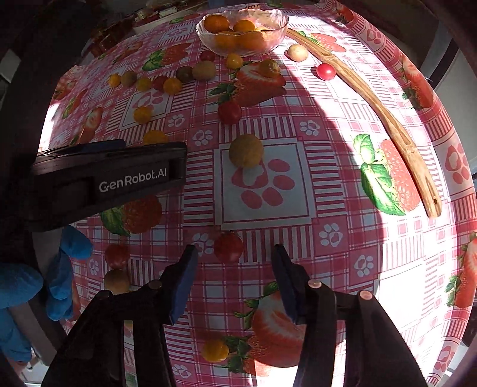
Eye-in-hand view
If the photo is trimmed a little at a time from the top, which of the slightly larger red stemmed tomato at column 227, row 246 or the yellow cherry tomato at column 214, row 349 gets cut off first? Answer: the slightly larger red stemmed tomato
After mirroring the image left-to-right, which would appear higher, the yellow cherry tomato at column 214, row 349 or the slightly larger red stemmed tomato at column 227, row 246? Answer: the slightly larger red stemmed tomato
